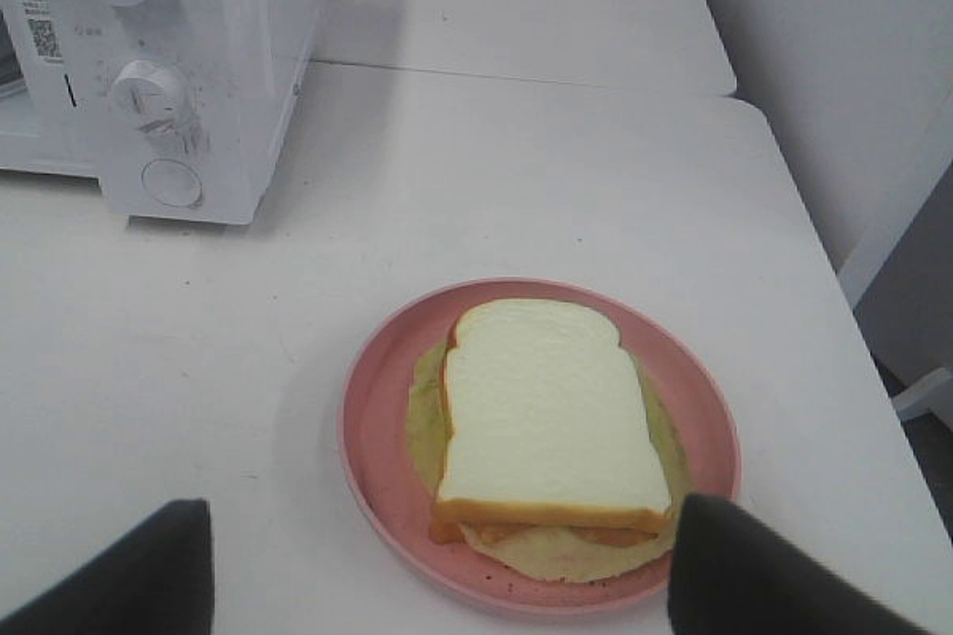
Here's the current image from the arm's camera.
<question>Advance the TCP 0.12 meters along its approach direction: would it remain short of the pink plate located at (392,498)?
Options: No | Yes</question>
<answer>Yes</answer>
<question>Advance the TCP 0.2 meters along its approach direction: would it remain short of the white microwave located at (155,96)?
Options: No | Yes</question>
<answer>Yes</answer>
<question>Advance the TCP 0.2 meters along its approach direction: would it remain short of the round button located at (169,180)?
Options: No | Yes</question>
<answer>Yes</answer>
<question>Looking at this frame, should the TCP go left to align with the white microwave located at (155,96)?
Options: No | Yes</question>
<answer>Yes</answer>
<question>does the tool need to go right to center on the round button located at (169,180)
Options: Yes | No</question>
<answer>No</answer>
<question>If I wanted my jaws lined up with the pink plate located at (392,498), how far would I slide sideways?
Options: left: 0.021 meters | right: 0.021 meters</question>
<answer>left: 0.021 meters</answer>
